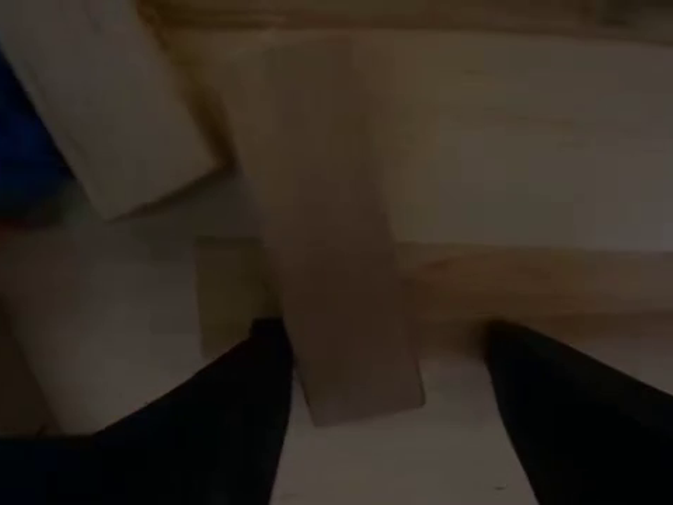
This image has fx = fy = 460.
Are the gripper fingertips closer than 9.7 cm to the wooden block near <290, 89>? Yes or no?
yes
